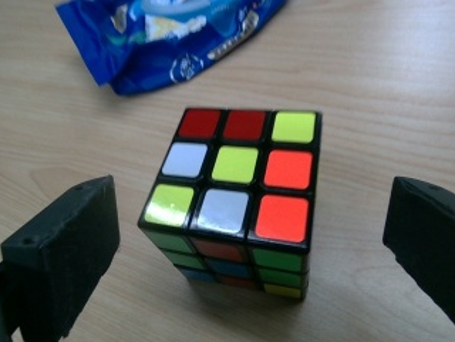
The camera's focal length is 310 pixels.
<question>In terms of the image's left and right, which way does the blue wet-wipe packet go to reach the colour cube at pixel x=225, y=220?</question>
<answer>Right</answer>
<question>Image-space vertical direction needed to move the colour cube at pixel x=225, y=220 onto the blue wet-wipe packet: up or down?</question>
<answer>Up</answer>
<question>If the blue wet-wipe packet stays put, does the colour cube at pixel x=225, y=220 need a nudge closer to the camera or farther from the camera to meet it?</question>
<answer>Farther</answer>
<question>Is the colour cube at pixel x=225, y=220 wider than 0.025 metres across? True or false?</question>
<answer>True</answer>
